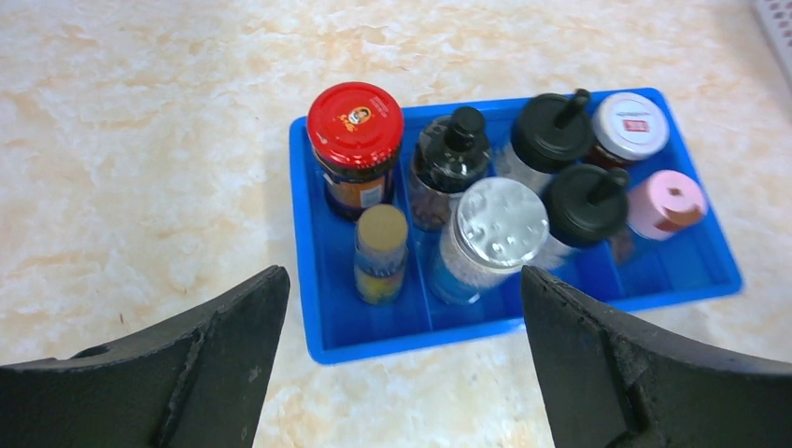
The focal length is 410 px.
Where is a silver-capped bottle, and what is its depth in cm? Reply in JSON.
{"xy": [502, 222], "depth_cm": 24.3}
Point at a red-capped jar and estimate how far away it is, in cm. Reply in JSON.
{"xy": [356, 112], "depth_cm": 27.7}
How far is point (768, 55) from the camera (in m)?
0.524
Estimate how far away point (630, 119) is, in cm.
34.4
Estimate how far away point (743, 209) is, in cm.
44.5
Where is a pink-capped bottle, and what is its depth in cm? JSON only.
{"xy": [663, 203], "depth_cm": 30.6}
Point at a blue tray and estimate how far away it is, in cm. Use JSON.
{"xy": [316, 280], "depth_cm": 29.5}
